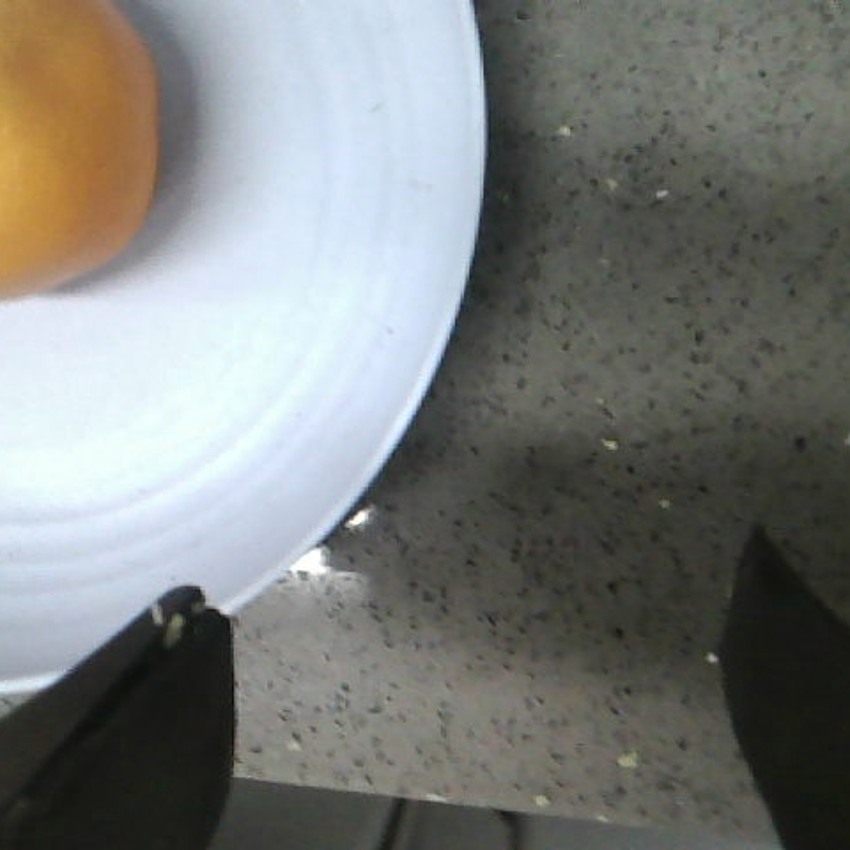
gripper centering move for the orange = 3.2 in left / 2.6 in up
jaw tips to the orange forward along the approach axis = 2.7 in
